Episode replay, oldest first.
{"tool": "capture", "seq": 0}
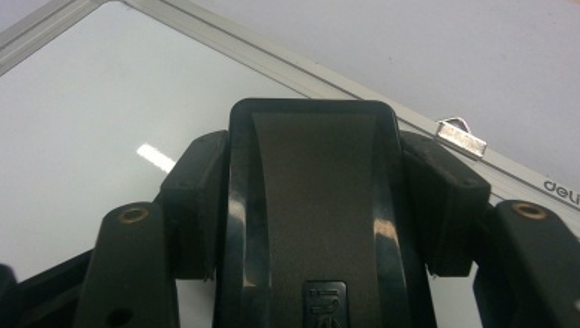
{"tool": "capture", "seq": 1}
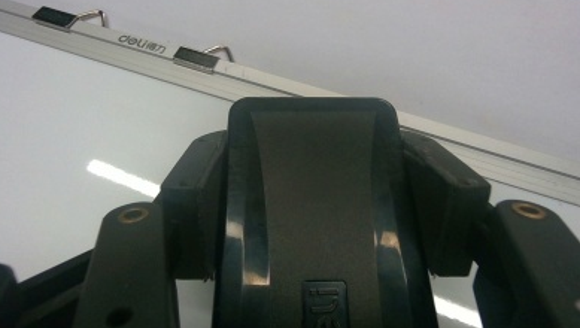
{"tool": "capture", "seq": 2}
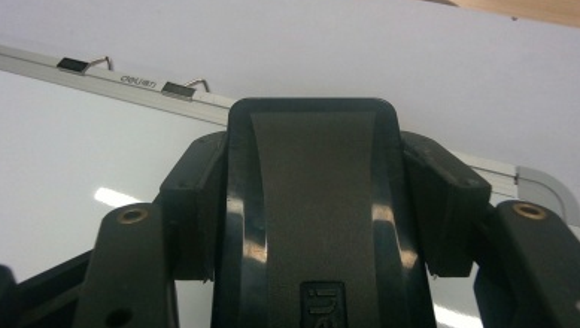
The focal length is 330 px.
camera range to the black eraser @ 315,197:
8.1 cm.
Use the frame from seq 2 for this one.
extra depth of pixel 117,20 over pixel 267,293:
16.1 cm.
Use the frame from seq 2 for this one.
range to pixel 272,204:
8.0 cm.
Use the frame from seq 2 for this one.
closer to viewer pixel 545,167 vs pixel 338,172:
Pixel 338,172.
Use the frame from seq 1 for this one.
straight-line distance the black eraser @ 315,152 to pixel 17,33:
15.1 cm.
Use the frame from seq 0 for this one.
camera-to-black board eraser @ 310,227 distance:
7.7 cm.
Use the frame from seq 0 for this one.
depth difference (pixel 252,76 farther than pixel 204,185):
6.4 cm.
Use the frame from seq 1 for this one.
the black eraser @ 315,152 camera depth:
8.7 cm.
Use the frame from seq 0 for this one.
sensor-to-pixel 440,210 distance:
7.3 cm.
